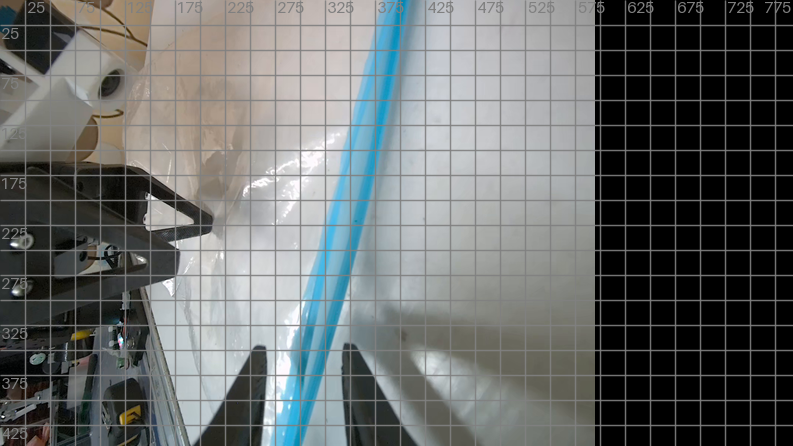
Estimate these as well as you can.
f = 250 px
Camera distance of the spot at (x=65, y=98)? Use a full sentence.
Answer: The camera sees the spot at (x=65, y=98) at a depth of 14.7 cm.
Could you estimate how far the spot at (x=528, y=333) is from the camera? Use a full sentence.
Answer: The camera sees the spot at (x=528, y=333) at a depth of 7.1 cm.
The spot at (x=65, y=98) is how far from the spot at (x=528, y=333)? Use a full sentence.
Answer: The estimated distance from the spot at (x=65, y=98) to the spot at (x=528, y=333) is 23.7 cm.
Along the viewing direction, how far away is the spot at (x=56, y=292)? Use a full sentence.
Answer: The spot at (x=56, y=292) has a depth from the camera of 12.8 cm.
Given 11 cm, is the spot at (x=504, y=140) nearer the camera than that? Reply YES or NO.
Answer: YES
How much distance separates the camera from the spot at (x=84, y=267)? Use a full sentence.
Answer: The distance from the camera to the spot at (x=84, y=267) is 18.0 cm.
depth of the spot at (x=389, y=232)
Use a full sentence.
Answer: The camera's distance to the spot at (x=389, y=232) comes out to 10.2 cm.
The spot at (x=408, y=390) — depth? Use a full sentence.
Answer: Along the camera's viewing axis, the spot at (x=408, y=390) is 9.6 cm out.
